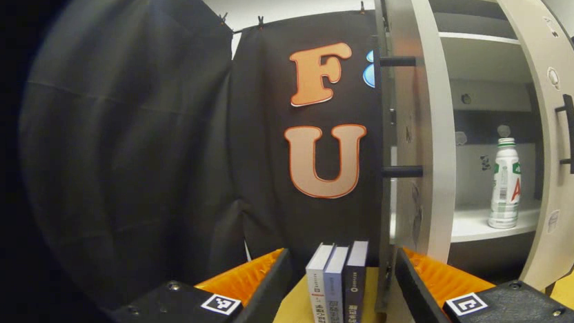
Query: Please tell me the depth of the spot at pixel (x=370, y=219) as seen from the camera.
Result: 71.3 centimeters.
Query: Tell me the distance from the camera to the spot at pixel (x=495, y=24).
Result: 28.1 centimeters.
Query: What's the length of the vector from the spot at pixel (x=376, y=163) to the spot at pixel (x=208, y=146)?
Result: 61.5 centimeters.
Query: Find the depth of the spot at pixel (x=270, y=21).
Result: 93.8 centimeters.
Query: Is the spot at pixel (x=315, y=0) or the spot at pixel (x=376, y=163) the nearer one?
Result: The spot at pixel (x=376, y=163).
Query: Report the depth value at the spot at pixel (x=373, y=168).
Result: 70.7 centimeters.
